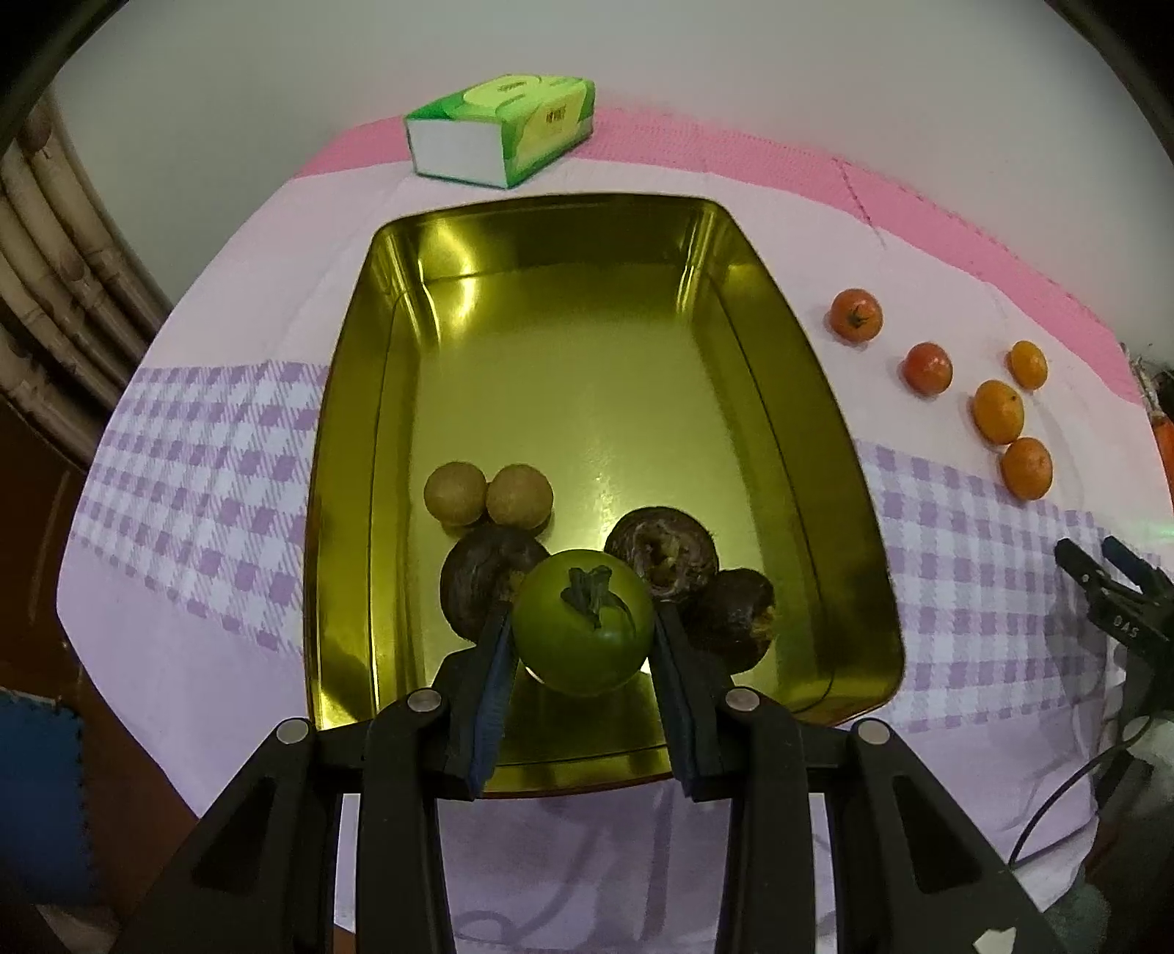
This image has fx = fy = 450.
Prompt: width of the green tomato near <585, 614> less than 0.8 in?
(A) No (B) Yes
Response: A

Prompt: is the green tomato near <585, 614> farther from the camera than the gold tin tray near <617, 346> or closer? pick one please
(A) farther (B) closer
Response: B

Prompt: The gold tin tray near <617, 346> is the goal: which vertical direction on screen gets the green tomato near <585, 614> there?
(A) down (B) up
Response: B

